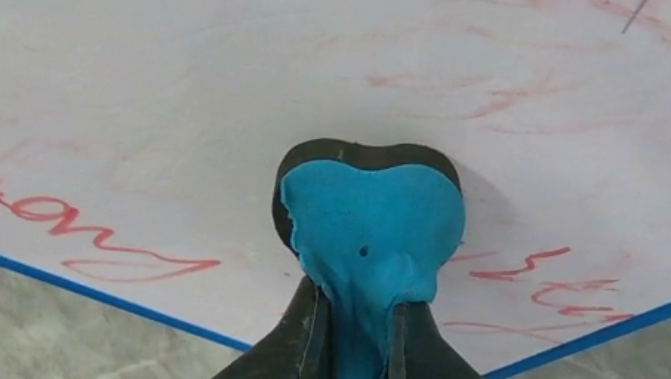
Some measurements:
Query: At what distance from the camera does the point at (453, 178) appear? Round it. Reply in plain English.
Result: The picture puts the point at (453, 178) at a depth of 5 in.
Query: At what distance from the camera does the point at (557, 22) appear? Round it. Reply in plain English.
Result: The picture puts the point at (557, 22) at a depth of 4 in.
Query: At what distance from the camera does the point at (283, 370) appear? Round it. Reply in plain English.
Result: The picture puts the point at (283, 370) at a depth of 4 in.
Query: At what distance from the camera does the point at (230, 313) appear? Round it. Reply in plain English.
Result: The picture puts the point at (230, 313) at a depth of 8 in.
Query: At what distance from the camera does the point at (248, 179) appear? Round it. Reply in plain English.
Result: The picture puts the point at (248, 179) at a depth of 6 in.
